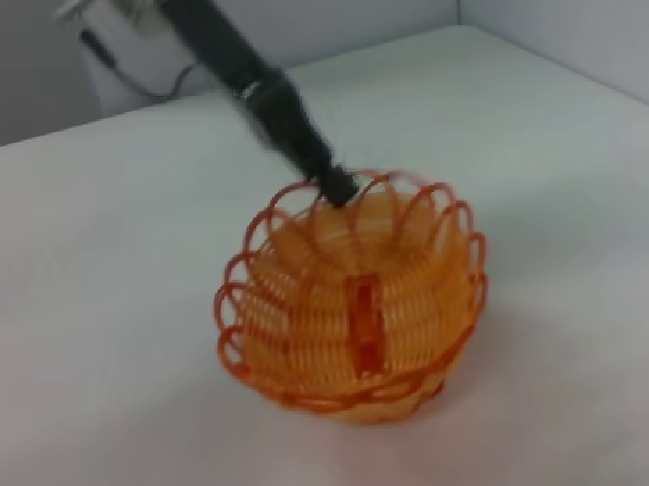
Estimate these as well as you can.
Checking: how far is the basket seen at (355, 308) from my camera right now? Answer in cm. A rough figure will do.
44
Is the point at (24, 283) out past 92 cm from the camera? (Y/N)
N
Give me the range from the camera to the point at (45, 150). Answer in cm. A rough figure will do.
79
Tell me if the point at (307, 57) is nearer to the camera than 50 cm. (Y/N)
N
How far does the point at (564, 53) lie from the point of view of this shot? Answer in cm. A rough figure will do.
74
